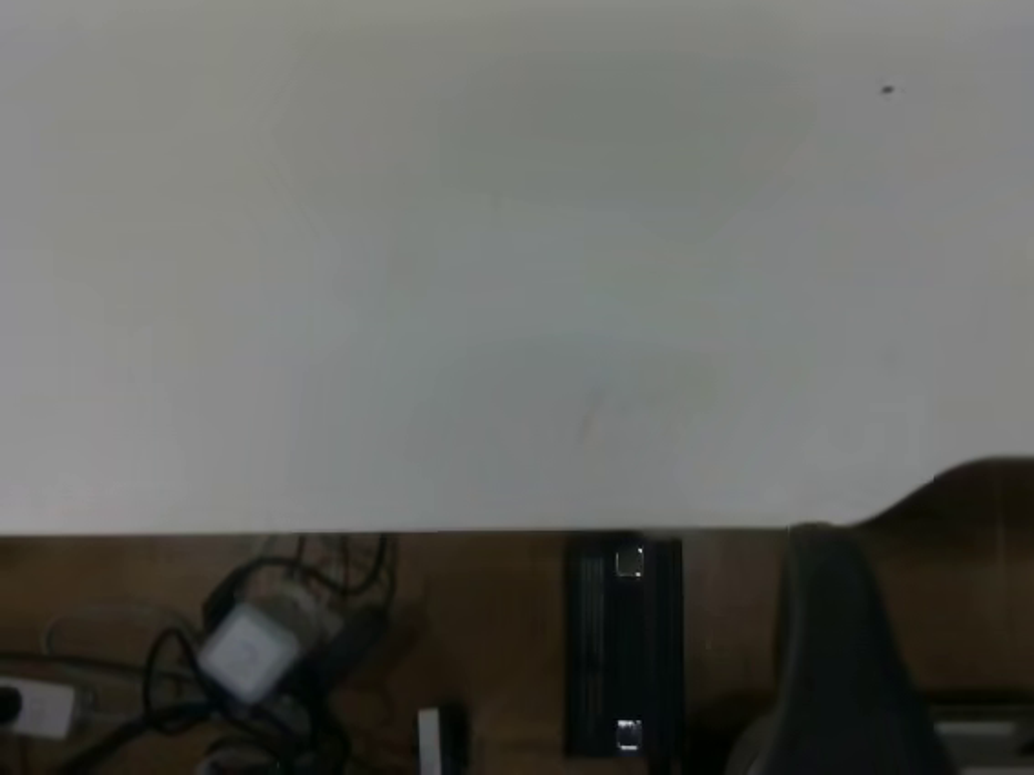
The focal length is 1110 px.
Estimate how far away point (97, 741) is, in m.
1.204
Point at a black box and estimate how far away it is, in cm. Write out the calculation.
Pixel: (622, 648)
Opposite edges: (566, 653), (682, 653)
Size in pixels = 682 - 566 = 116 px
True size: about 12.2 cm
Depth = focal length * true size / size in pixels = 1110 * 12.2 / 116 = 116.7 cm
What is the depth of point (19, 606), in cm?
122.3
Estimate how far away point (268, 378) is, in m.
0.396
